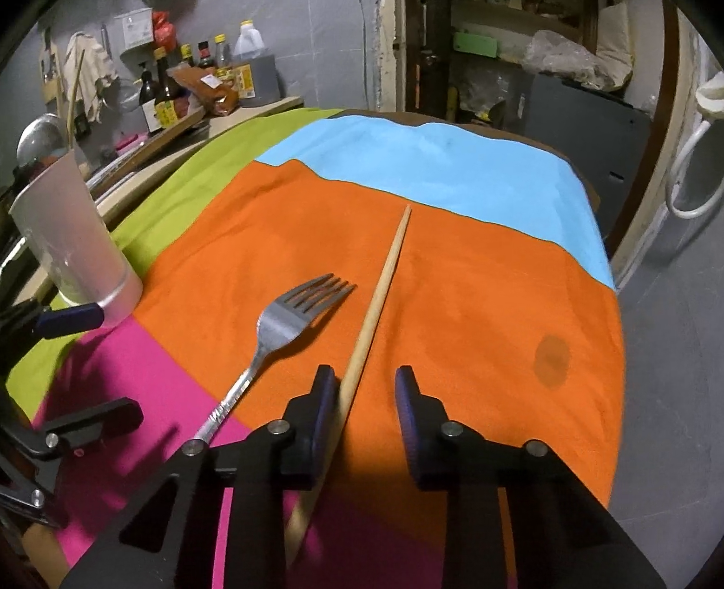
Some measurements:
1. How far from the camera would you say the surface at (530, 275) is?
15.7 centimeters
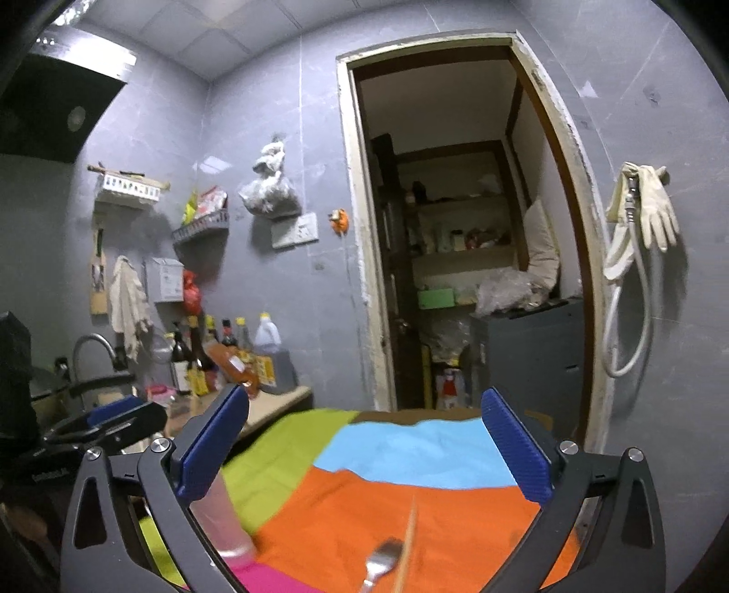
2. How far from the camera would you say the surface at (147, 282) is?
81.7 centimeters
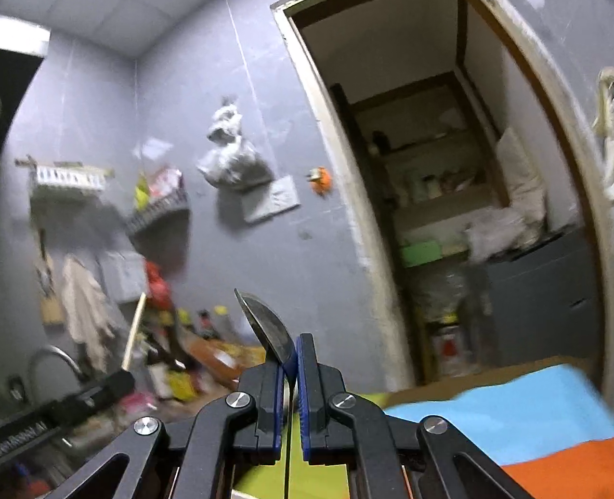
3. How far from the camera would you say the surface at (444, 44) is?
147.5 centimeters
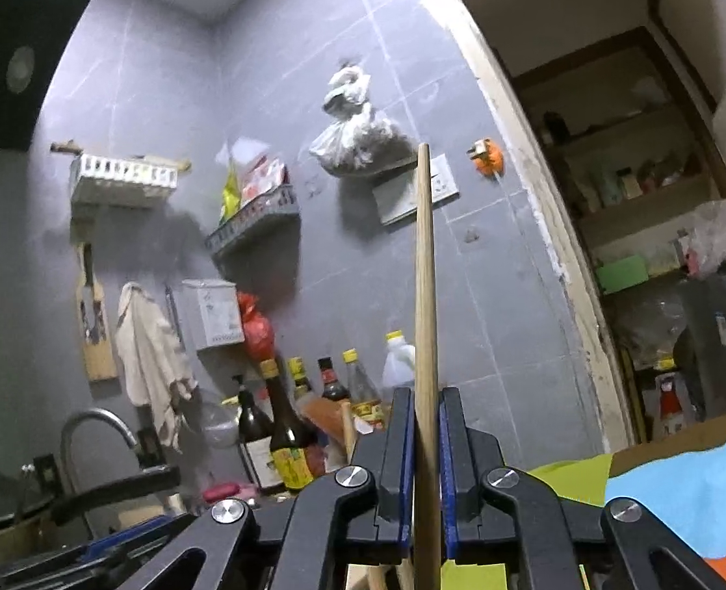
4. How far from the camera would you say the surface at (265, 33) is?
105.1 centimeters
